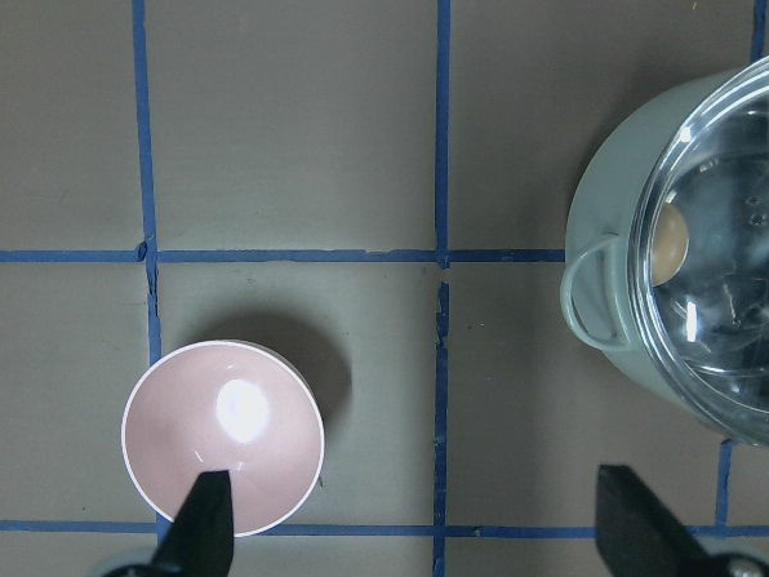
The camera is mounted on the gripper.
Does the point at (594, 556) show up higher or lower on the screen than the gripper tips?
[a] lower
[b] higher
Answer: a
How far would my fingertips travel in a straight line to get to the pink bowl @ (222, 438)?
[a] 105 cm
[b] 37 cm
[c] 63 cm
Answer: b
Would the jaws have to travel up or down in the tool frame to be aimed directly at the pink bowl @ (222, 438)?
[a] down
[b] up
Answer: a
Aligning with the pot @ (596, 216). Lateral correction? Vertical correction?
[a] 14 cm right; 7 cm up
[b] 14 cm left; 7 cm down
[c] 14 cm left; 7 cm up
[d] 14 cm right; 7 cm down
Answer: a
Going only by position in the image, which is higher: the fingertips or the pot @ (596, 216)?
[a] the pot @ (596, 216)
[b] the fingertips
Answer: a
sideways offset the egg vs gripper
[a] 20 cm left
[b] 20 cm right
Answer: b
